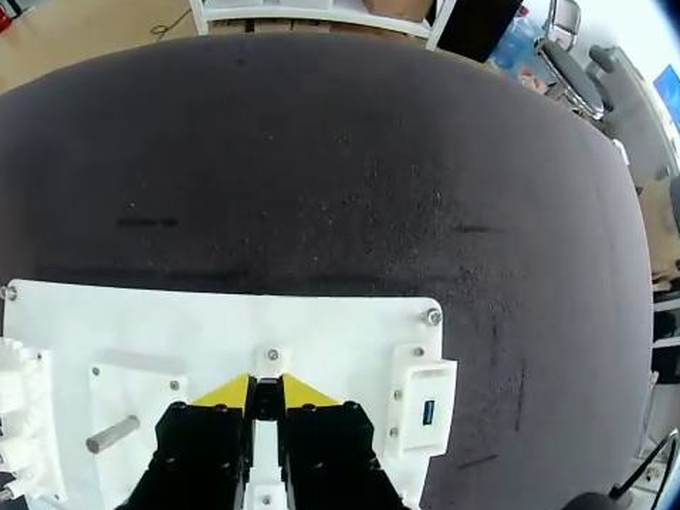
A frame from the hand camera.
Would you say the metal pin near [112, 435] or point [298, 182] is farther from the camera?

Point [298, 182] sits farther back.

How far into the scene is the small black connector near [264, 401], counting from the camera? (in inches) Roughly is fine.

The small black connector near [264, 401] sits about 4 in away.

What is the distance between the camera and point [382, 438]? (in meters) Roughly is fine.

0.14 m from the camera.

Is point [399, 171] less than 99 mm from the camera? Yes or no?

no

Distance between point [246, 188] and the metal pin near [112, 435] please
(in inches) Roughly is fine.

Approximately 6 in.

